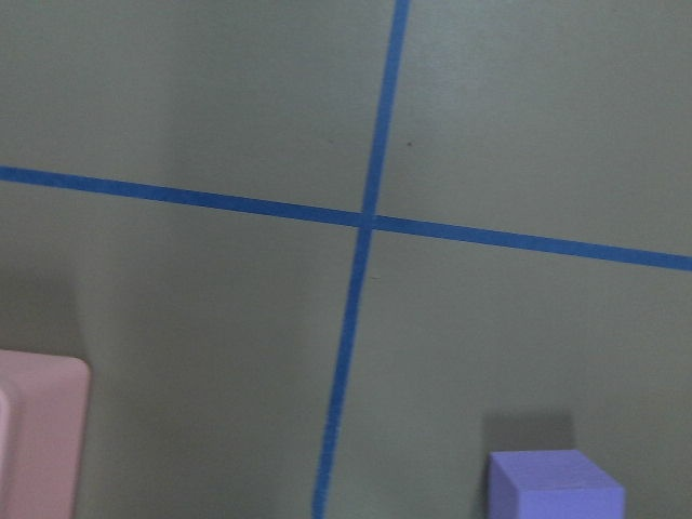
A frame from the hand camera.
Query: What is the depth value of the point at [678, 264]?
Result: 34.9 cm.
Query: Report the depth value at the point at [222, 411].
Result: 34.4 cm.
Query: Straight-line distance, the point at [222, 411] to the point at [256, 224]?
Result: 13.1 cm.
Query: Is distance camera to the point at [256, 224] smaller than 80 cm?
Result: Yep.
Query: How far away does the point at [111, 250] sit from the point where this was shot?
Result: 34.3 cm.
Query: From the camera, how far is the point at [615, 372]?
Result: 34.9 cm.
